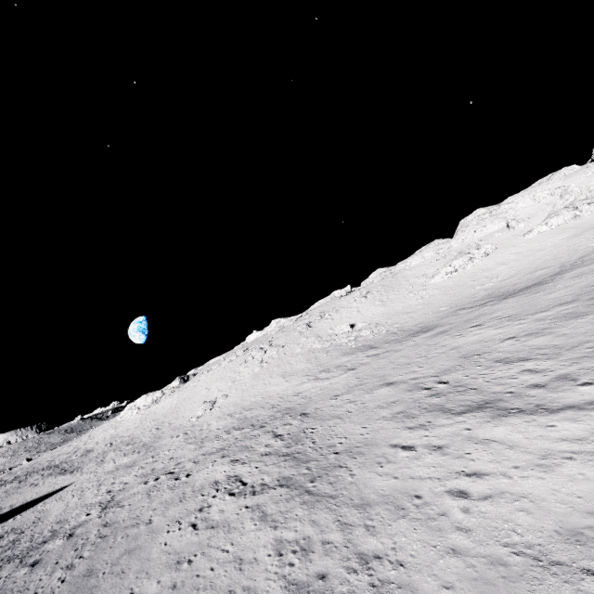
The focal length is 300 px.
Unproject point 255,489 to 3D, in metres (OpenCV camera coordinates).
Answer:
(-2.02, 9.42, 14.52)

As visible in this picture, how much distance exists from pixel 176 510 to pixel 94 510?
407 inches

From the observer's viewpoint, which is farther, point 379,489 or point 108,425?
point 108,425

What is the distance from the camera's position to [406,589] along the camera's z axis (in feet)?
24.6

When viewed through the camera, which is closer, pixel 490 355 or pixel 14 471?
pixel 490 355

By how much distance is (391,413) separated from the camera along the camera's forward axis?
1666 cm

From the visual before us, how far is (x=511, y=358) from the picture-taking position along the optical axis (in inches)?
666

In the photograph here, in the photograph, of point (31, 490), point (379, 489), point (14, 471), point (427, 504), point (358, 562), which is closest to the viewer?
point (358, 562)

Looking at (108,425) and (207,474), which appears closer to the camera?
(207,474)

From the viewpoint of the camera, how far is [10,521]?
25.7 meters

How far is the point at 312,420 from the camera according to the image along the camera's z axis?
2017cm

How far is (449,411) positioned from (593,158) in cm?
7442

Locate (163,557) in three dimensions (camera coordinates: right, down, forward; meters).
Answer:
(-5.37, 10.50, 11.98)

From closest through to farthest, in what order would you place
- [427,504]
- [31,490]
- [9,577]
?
[427,504] → [9,577] → [31,490]

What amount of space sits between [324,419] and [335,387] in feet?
19.6

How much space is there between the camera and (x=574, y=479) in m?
8.64

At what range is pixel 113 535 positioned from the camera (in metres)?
15.3

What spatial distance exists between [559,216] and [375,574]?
56.3 m

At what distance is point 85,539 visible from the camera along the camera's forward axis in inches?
641

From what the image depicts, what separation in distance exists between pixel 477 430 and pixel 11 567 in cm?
2575

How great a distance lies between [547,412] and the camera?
11773mm

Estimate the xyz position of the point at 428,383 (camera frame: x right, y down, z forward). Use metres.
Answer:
(8.10, 5.36, 18.33)

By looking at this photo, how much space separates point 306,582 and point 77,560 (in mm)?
12925
